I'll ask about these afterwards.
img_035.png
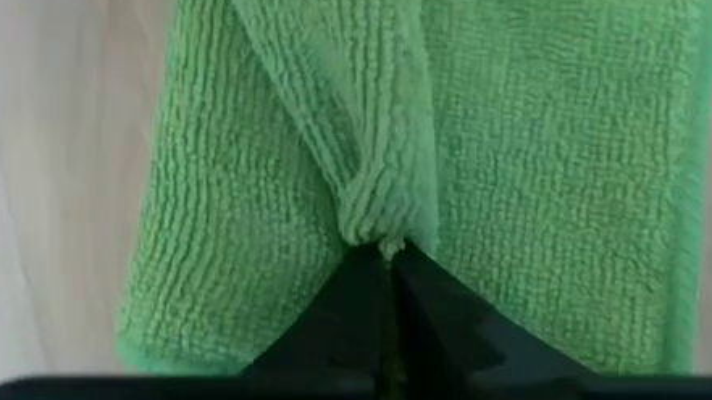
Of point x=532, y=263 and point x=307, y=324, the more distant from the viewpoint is point x=532, y=263.
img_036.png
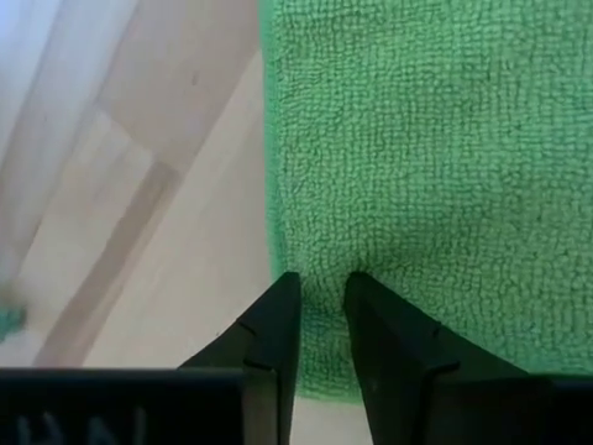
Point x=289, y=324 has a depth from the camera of 2.9 inches.
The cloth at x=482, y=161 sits 3.7 inches from the camera.
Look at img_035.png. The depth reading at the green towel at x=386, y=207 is 4.2 inches.
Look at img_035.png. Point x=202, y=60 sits 4.5 inches from the camera.
